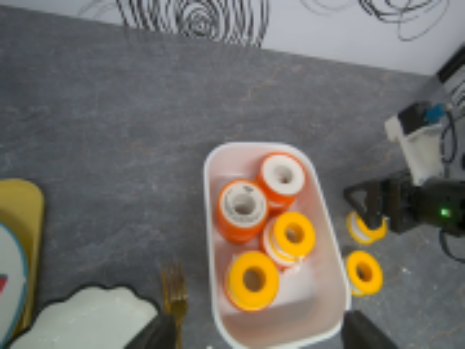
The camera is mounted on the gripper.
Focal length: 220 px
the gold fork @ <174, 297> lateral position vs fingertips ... left by 10.4 centimeters
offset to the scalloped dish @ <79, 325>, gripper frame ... left by 19.1 centimeters, down by 13.4 centimeters, forward by 9.0 centimeters
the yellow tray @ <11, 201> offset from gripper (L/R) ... left by 30.7 centimeters
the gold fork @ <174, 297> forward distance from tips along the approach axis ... 13.0 centimeters
